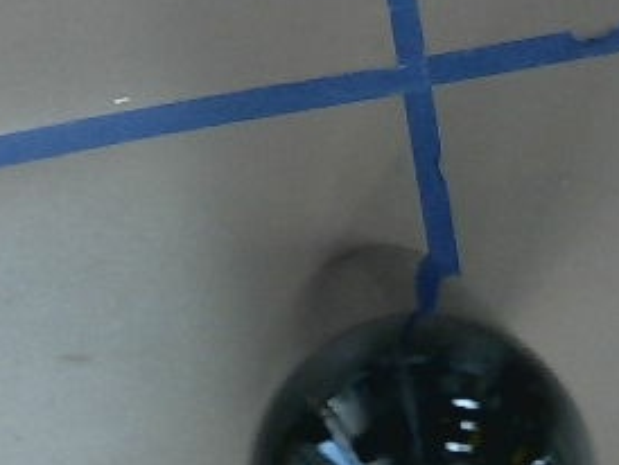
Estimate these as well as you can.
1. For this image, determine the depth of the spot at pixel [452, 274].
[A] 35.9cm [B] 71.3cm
A
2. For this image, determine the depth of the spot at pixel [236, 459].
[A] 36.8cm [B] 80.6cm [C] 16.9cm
A
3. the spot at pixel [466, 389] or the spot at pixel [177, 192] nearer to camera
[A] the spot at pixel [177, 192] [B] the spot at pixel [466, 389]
B
